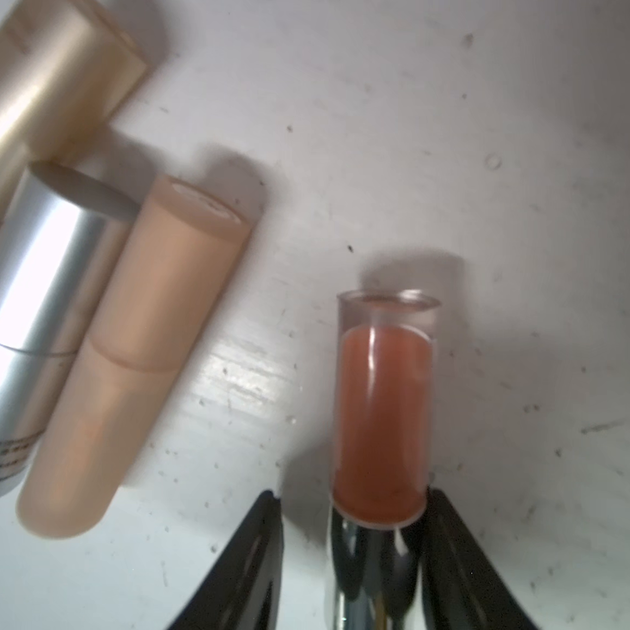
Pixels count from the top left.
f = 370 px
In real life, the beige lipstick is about 83 millimetres long.
